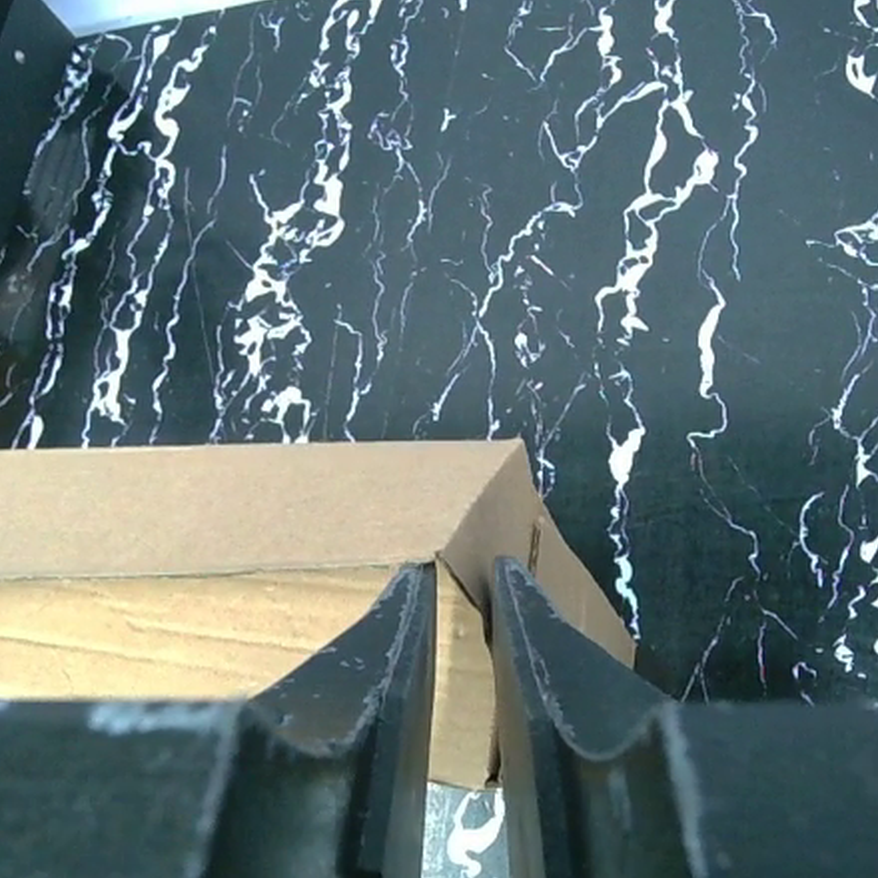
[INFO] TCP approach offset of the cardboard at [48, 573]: 1.4 cm
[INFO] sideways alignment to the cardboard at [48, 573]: left by 9.3 cm
